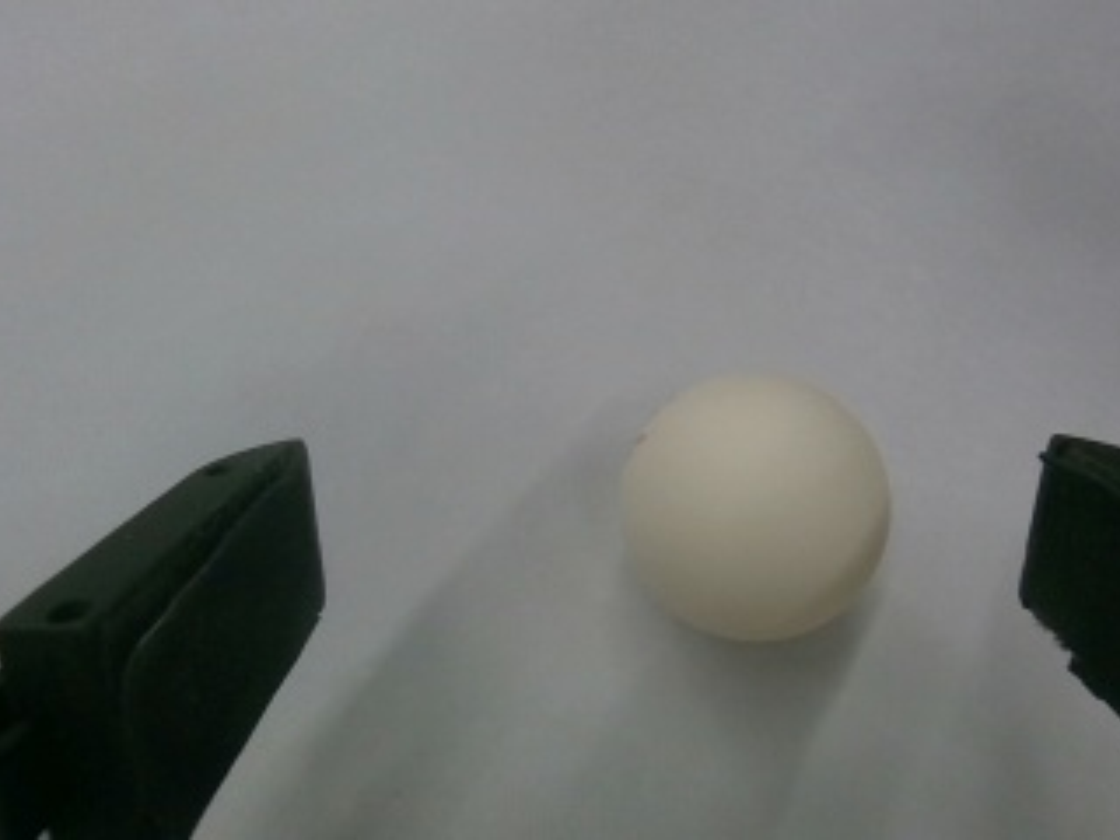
* **the white ball real width:** 1.5 in
* **the white ball depth (from camera):** 4.0 in
